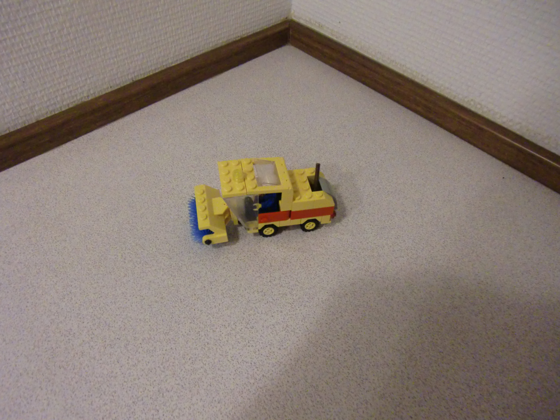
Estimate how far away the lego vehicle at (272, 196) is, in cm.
28.4
